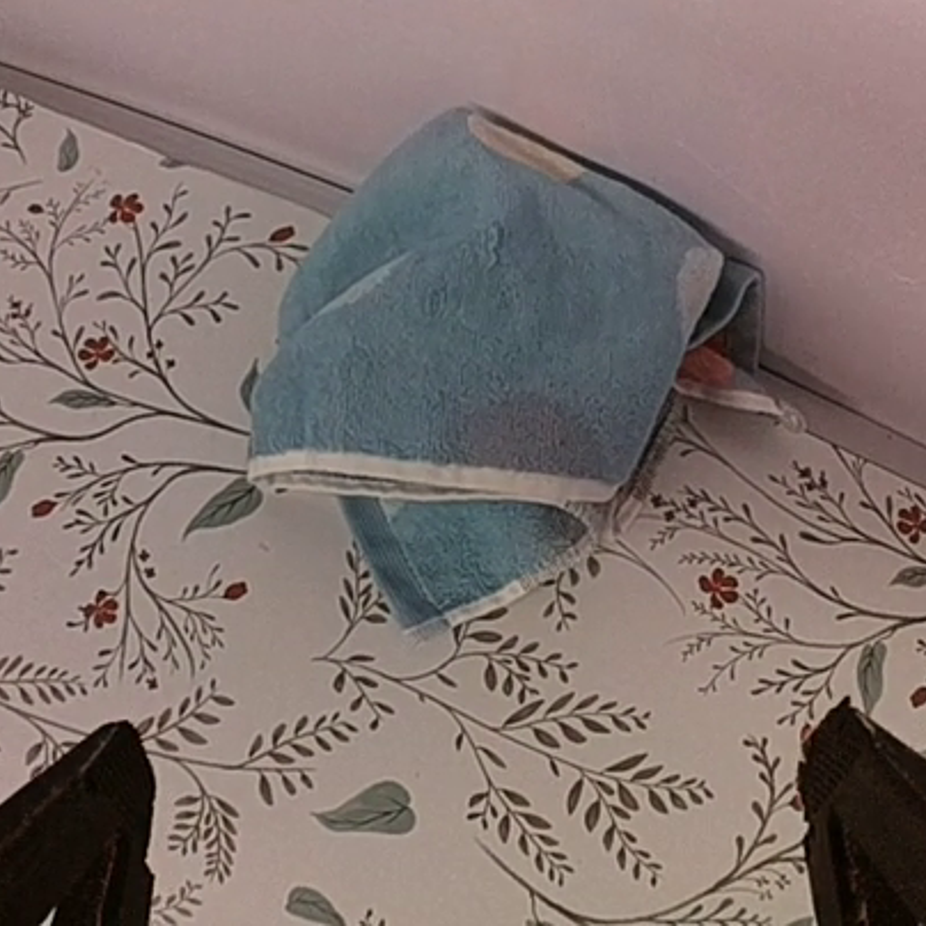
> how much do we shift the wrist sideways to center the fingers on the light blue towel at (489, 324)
right: 0.5 cm
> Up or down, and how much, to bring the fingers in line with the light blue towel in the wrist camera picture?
up: 0.1 cm
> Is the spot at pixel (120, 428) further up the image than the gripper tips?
yes
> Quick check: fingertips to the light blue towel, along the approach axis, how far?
15.3 cm
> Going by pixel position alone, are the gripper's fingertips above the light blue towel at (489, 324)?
no
